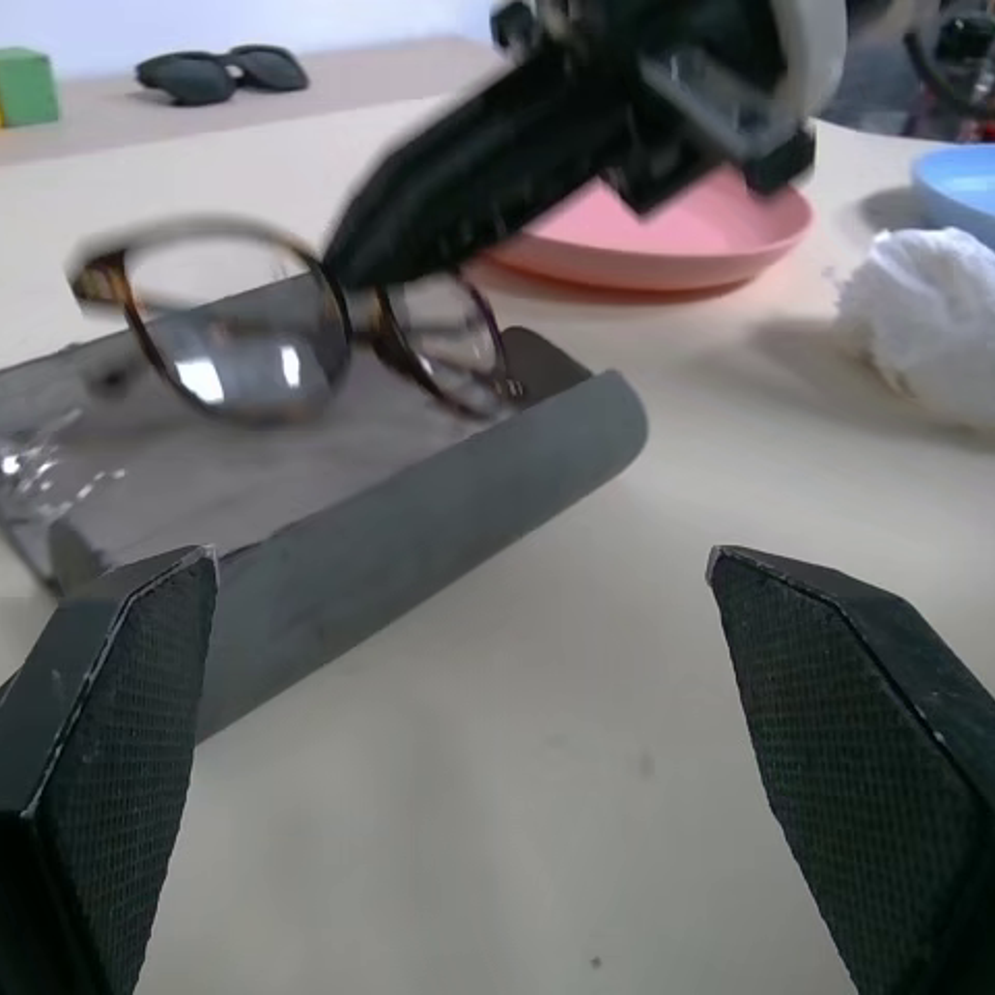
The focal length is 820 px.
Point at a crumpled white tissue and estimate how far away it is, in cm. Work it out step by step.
Position in the image: (950, 311)
Edge pixels: (946, 231), (946, 421)
Apparent span = 421 - 231 = 190 px
True span: about 6.7 cm
Distance = focal length * true span / apparent span = 820 * 6.7 / 190 = 28.9 cm
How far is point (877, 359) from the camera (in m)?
0.284
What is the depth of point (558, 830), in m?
0.149
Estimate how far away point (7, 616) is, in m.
0.185
